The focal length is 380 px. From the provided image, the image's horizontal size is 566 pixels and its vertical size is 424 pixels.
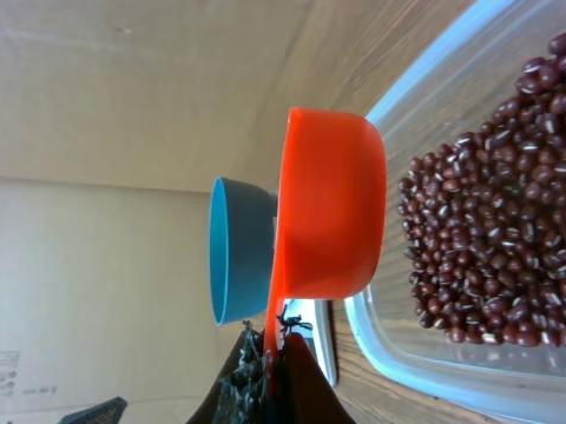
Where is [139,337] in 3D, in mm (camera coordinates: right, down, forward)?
(-419, 367, 1117)

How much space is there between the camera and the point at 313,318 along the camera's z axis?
37.5 centimetres

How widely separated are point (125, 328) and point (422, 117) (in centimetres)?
114.4

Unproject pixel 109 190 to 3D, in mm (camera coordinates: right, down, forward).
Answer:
(-509, -64, 1118)

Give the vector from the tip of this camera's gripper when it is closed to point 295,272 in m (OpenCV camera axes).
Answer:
(0.004, -0.019, 0.004)

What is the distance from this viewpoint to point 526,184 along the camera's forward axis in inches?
5.57

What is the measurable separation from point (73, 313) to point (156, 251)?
0.279m

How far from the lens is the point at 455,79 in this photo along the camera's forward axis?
137 millimetres

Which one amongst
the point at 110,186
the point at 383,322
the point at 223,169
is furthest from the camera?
the point at 110,186

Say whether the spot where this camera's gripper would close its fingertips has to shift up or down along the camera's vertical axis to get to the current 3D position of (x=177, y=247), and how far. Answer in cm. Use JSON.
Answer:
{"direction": "down", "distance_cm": 7.5}

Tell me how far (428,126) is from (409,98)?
1.8cm

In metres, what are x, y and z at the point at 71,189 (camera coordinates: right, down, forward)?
(-0.605, -0.066, 1.087)

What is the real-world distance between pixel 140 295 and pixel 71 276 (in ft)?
0.646

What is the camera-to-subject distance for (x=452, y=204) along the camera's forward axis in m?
0.172

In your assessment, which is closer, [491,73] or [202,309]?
[491,73]

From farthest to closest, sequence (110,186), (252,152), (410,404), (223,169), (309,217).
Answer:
(110,186), (223,169), (252,152), (410,404), (309,217)

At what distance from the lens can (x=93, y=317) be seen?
108.6 centimetres

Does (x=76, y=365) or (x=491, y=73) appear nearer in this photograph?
(x=491, y=73)

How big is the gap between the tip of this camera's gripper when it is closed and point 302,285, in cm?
1.7

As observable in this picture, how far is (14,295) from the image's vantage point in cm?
103.4

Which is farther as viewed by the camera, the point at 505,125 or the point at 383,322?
the point at 383,322

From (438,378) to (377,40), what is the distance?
0.882 ft

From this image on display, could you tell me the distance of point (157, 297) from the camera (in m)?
1.140

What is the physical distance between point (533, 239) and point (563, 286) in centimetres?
1.9

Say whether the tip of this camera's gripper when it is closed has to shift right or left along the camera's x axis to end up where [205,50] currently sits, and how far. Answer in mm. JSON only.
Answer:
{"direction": "left", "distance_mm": 109}

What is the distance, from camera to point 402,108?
157 millimetres

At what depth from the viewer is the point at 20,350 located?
1031mm
